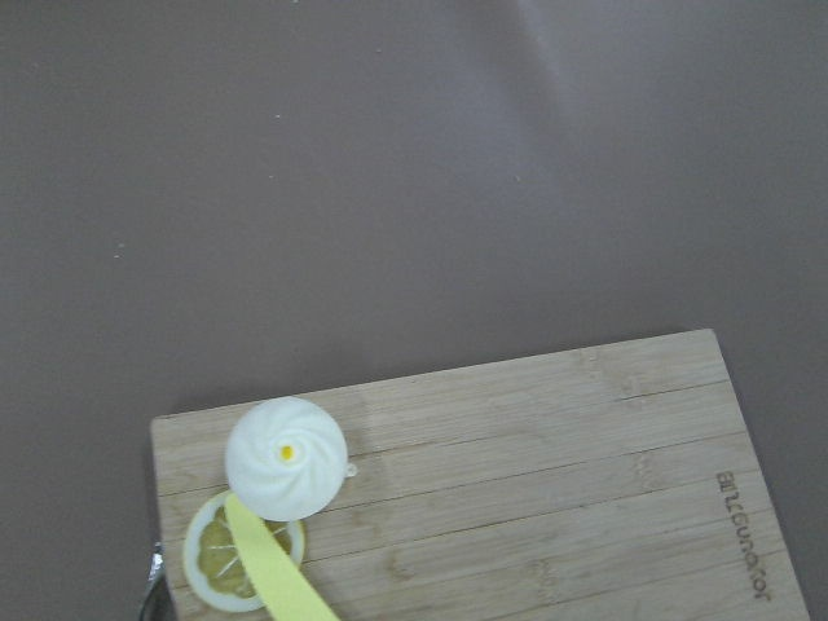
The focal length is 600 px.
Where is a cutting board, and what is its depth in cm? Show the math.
Pixel: (582, 484)
Opposite edges: (354, 478), (761, 475)
Size in pixels = √((761 − 354)² + (478 − 475)²) = 407 px
Physical size ≈ 23.4 cm
Distance = focal length × physical size / size in pixels = 600 × 23.4 / 407 = 34.5 cm
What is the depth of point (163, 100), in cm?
38.4
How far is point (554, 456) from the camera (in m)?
0.335
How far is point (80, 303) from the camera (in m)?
0.341
